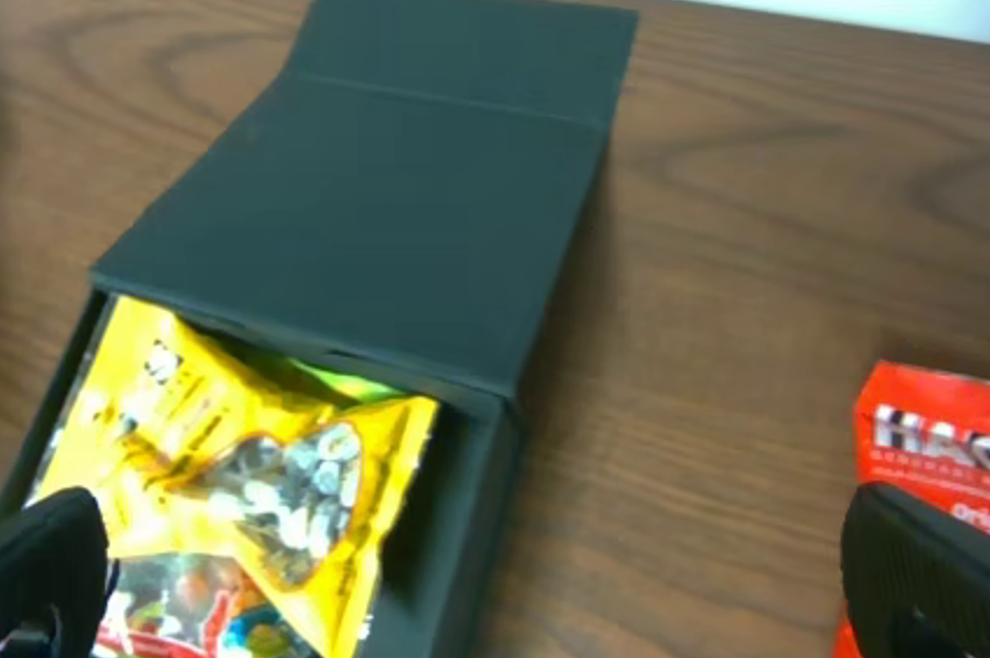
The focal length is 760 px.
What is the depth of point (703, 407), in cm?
34.7
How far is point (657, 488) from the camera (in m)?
0.34
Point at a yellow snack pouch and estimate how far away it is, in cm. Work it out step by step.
Pixel: (253, 472)
Opposite edges: (66, 425), (387, 534)
Size in pixels = sqrt((387 - 66)**2 + (534 - 425)**2) = 339 px
Physical size ~ 14.6 cm
Depth = focal length * physical size / size in pixels = 760 * 14.6 / 339 = 32.7 cm
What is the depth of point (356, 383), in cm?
35.4
